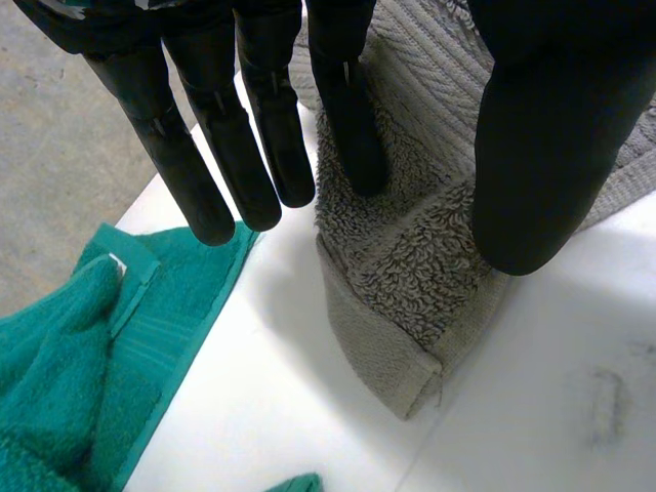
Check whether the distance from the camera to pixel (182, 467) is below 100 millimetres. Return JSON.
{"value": false}
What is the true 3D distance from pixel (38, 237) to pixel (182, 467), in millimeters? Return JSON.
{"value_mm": 471}
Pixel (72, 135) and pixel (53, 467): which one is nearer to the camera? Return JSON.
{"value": "pixel (53, 467)"}
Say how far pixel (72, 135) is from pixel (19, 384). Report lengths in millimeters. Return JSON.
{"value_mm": 365}
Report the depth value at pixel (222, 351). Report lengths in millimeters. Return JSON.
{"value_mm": 182}
